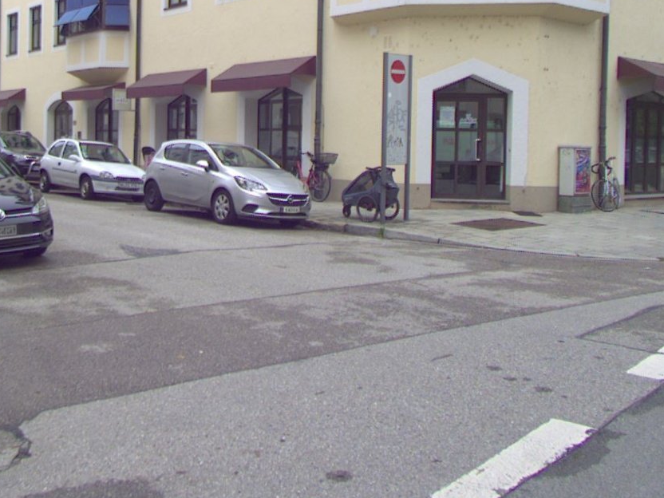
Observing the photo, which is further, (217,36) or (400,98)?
(217,36)

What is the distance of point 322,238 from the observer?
12.4m

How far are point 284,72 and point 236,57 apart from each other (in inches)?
116

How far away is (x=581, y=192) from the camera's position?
1735 centimetres

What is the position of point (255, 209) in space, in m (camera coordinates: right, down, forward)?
(-1.29, -0.64, 13.48)

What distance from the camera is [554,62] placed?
55.5ft

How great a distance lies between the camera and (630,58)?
18.7 meters

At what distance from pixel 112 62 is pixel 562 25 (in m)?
13.5

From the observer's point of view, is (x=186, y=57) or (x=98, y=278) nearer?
(x=98, y=278)

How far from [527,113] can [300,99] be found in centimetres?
540

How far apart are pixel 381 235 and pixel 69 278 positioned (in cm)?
678

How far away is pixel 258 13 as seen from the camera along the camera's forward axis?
19689 mm

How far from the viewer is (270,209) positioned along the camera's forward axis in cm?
1356

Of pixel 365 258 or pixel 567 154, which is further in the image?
pixel 567 154

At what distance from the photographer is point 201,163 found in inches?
561

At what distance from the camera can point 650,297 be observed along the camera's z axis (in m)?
8.83

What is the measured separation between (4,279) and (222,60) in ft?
46.0

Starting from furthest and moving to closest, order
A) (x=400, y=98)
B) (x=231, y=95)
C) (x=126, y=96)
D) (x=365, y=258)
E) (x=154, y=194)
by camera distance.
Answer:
(x=126, y=96) → (x=231, y=95) → (x=154, y=194) → (x=400, y=98) → (x=365, y=258)

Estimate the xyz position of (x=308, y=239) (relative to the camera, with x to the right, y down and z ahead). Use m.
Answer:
(-0.37, -0.14, 12.12)

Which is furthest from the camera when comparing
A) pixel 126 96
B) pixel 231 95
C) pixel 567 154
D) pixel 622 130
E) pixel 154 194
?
pixel 126 96

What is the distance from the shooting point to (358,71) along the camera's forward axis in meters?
17.6

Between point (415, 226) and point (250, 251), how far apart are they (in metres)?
4.37

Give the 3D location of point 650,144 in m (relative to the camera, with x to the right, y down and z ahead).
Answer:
(7.55, -2.53, 20.95)
